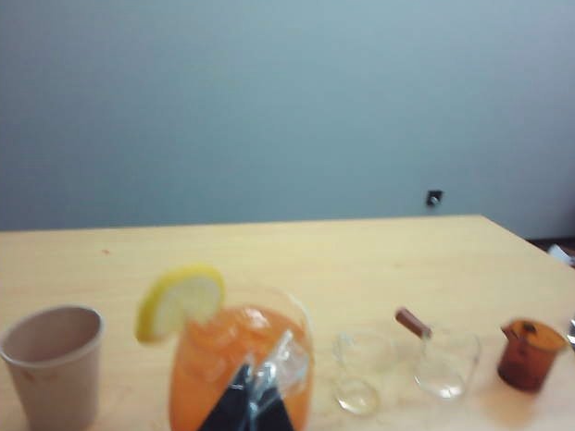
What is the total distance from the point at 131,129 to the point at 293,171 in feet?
2.326

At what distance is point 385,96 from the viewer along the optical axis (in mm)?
1921

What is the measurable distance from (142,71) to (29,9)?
0.365 metres

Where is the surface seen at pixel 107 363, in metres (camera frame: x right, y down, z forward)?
(-0.186, 0.154, 0.442)

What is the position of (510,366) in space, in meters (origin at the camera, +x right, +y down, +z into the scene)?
(0.248, 0.169, 0.467)

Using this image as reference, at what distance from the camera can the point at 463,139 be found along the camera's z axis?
2162 mm

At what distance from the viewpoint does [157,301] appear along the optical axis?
0.196 m

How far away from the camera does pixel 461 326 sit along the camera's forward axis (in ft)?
1.851

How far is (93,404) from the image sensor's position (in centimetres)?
37.5

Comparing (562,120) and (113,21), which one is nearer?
(113,21)

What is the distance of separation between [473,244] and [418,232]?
10.4 cm

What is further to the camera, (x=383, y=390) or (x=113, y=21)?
(x=113, y=21)

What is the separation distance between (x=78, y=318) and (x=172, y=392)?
21.6 cm

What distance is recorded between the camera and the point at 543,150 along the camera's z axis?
7.631 feet

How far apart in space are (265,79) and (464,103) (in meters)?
1.033

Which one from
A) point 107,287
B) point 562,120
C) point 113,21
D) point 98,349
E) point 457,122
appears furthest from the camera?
point 562,120

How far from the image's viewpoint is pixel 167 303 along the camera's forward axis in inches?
7.85

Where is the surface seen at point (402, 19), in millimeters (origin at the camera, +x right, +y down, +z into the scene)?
(488, -833, 1785)

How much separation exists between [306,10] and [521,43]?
3.674 feet

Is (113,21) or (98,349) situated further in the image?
(113,21)

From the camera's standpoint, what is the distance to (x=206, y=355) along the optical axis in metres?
0.202

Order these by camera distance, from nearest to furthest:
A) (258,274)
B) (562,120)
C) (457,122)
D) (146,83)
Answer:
1. (258,274)
2. (146,83)
3. (457,122)
4. (562,120)

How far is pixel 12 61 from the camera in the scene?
134.3 cm
